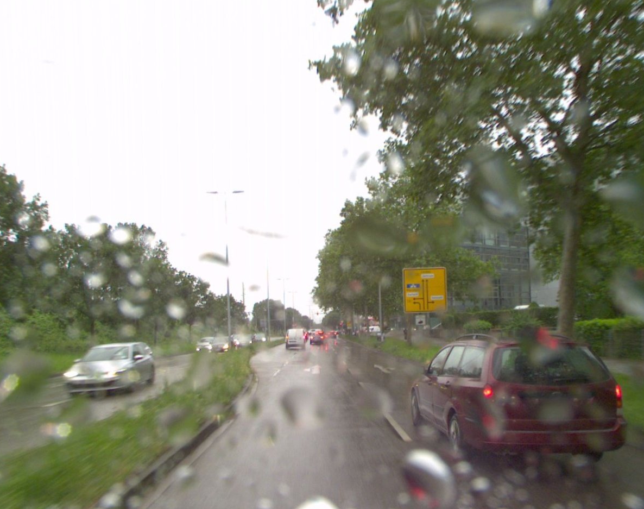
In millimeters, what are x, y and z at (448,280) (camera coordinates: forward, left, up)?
(37546, -8913, -1893)

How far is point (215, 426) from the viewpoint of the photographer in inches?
326

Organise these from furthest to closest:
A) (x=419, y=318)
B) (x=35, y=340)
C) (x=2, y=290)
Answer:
(x=35, y=340)
(x=419, y=318)
(x=2, y=290)

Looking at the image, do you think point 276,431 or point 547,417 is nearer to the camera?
point 547,417

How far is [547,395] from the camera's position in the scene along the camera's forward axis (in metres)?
4.92

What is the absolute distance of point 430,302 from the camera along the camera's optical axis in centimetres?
3202

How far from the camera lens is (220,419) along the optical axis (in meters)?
8.86

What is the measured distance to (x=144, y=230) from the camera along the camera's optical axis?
66.4 meters

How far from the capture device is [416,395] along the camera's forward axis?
844 cm

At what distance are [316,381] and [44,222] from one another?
60.4 ft

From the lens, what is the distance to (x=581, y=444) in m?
4.78

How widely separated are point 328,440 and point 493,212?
601 inches

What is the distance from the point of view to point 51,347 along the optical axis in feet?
123

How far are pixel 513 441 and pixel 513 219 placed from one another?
16619 millimetres

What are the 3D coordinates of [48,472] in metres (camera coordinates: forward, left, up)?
(4.11, 2.28, -1.78)

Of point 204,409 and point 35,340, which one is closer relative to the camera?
point 204,409

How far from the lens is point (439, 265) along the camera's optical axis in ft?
113

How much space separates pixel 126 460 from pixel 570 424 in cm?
442

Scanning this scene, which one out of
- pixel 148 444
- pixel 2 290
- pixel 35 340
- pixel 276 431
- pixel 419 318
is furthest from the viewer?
pixel 35 340

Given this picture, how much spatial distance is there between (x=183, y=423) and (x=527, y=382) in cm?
443

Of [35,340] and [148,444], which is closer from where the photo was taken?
[148,444]

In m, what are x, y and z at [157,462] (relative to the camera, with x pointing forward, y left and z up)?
(5.54, 1.84, -2.27)

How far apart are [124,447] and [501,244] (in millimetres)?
28948
